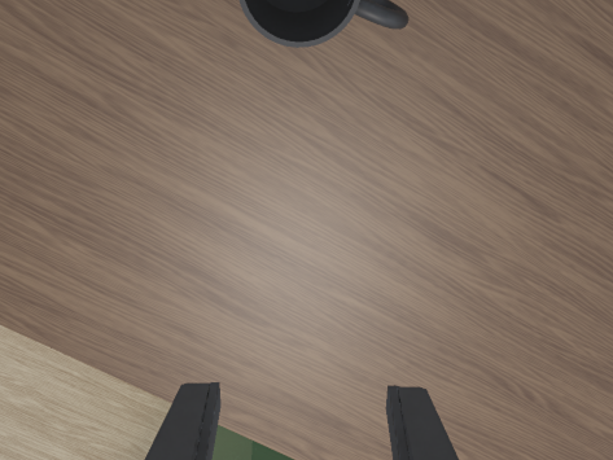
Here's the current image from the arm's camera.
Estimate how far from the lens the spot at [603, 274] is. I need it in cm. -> Roughly 53.7 cm.
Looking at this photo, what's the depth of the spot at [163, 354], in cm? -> Its depth is about 56.3 cm.
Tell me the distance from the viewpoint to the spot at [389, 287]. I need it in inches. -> Maybe 21.2 in.
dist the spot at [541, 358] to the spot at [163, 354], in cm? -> Around 31.9 cm.
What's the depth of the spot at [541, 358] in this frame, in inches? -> 22.7 in.
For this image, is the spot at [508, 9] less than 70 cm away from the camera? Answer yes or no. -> yes
